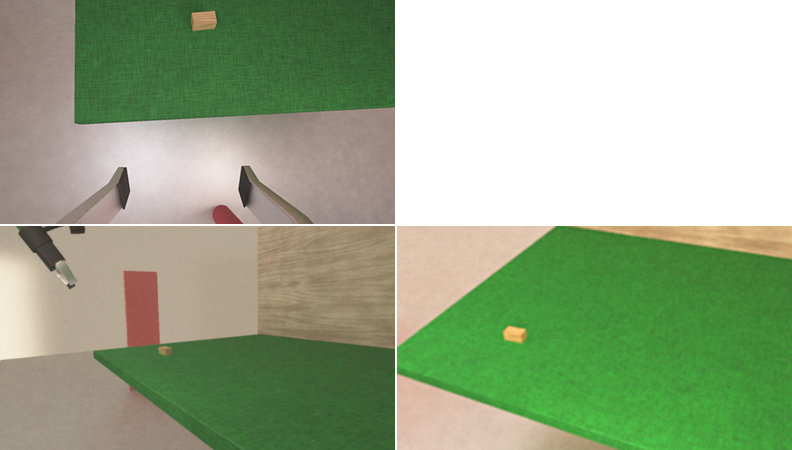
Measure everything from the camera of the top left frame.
1. Please compute the straight-line distance between the block located at x=203, y=20 and the surface at x=19, y=50. Tell me briefly.
Somewhere around 102.7 centimeters.
2. depth from camera for the block located at x=203, y=20
Tell me briefly.
Roughly 39.8 centimeters.
3. the depth at the surface at x=168, y=45? Tell me briefly.
Estimated at 40.4 centimeters.
4. What's the z-distance of the surface at x=169, y=51 from the camera? Tell me briefly.
Roughly 40.3 centimeters from the viewpoint.
